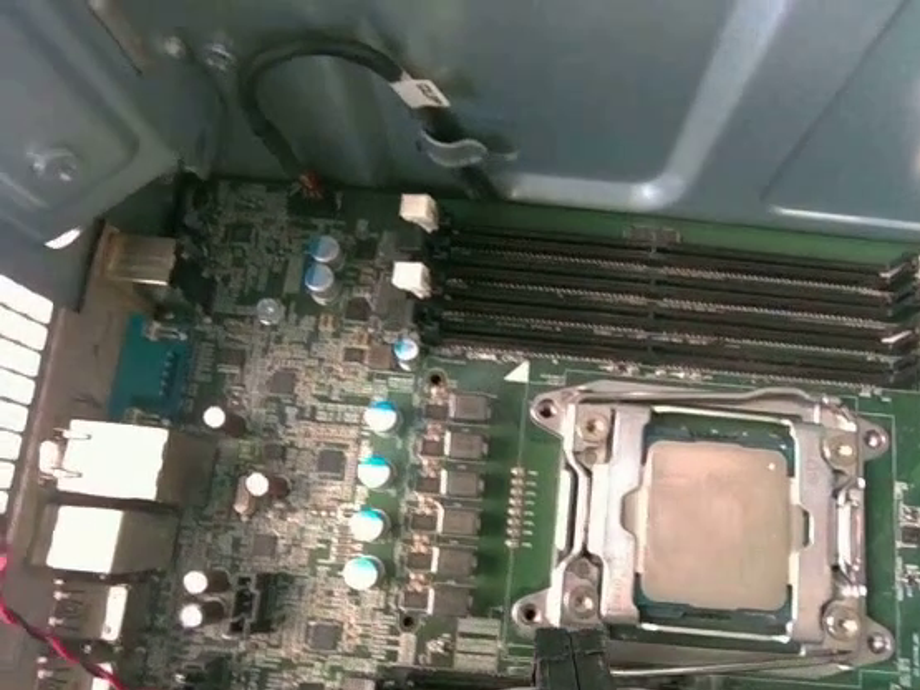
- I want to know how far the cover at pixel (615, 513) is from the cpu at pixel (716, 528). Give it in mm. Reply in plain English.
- The cover at pixel (615, 513) and the cpu at pixel (716, 528) are 27mm apart.
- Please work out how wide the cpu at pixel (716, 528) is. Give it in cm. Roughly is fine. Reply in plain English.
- To fit around the cpu at pixel (716, 528), the fingers should spread 4cm.
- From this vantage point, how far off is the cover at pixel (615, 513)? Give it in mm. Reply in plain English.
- In this image, the depth of the cover at pixel (615, 513) is roughly 174mm.
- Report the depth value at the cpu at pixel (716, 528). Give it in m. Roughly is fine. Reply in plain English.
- The cpu at pixel (716, 528) lies at roughly 0.17m from the camera.
